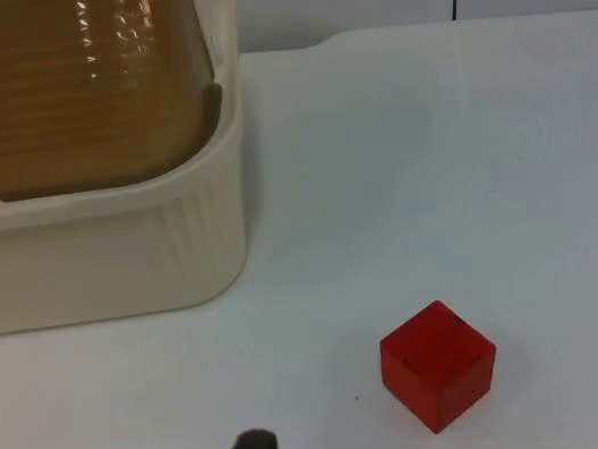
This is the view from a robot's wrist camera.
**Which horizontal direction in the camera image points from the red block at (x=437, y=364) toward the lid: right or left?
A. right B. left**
B.

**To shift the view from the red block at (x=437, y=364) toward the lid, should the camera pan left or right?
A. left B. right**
A.

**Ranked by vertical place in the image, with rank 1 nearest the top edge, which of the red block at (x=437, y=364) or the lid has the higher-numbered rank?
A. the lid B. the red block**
B.

